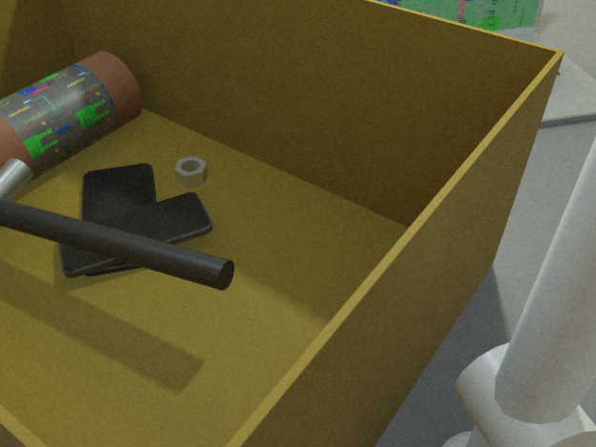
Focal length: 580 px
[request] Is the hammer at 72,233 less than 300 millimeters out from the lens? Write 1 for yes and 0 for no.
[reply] 0
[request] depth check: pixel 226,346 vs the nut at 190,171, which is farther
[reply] nut at 190,171
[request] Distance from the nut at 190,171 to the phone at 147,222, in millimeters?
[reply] 88
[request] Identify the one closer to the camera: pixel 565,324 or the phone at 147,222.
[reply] pixel 565,324
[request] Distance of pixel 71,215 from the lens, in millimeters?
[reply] 607
